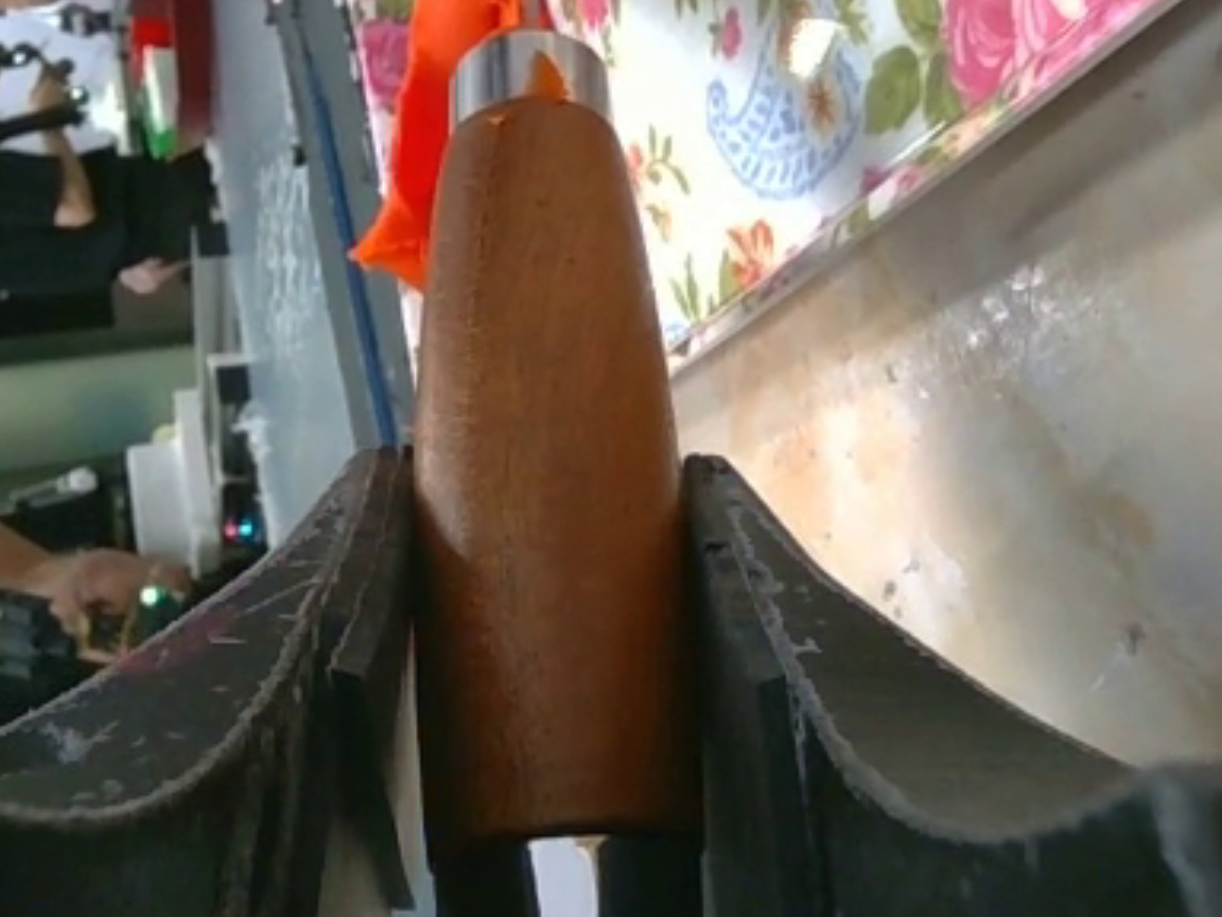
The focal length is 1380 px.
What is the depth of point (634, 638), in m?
0.115
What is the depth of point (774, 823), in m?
0.064
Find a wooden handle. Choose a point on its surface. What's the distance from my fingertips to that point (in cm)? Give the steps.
Where the fingertips would meet: at (552, 490), depth ≈ 14.9 cm
Wooden handle: at (555, 584), depth ≈ 11.6 cm
Forward = object depth - fingertip depth = 11.6 - 14.9 = -3.3 cm
Right of the fingertips ≈ 0.1 cm
Down from the fingertips ≈ 0.4 cm
Straight-line distance = sqrt(forward^2 + right^2 + down^2) = sqrt((-3.3)^2 + 0.1^2 + 0.4^2) = 3.3 cm
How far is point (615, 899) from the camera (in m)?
0.105
